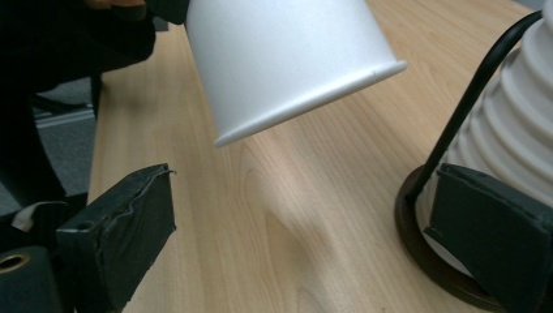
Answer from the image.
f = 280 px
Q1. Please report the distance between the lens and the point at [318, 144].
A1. About 252mm

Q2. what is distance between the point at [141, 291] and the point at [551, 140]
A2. About 213mm

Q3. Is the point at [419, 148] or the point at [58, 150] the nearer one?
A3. The point at [419, 148]

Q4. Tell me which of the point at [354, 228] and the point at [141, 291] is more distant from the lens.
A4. The point at [354, 228]

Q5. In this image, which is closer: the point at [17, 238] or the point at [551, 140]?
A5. The point at [551, 140]

